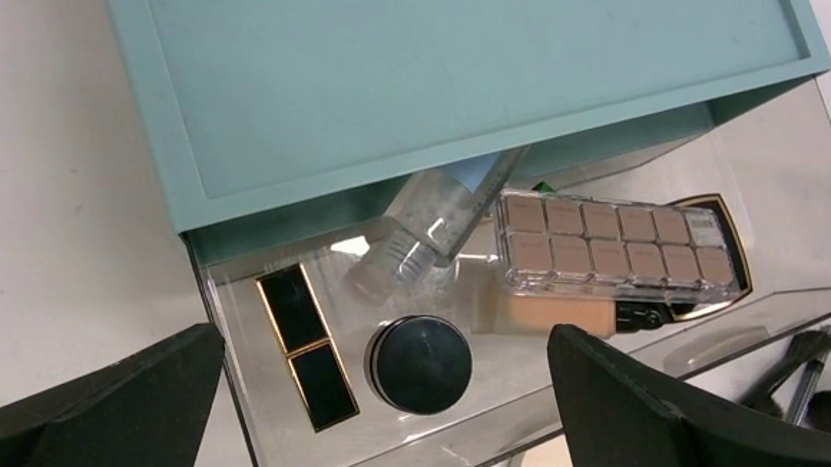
Operator: If the image were displayed upside down on a monitor, which of the palette seen at (612, 239) or the black round compact seen at (419, 361) would a viewer see further up the screen?
Robot: the black round compact
Operator: Seen from the camera, does reaching the palette seen at (612, 239) from its left put the hand between the black round compact seen at (419, 361) and the palette seen at (612, 239)?
Robot: yes
Operator: A hand sweeping in sideways from the right side of the frame would come level with which one first, the palette seen at (612, 239) or the black round compact seen at (419, 361)?
Robot: the palette
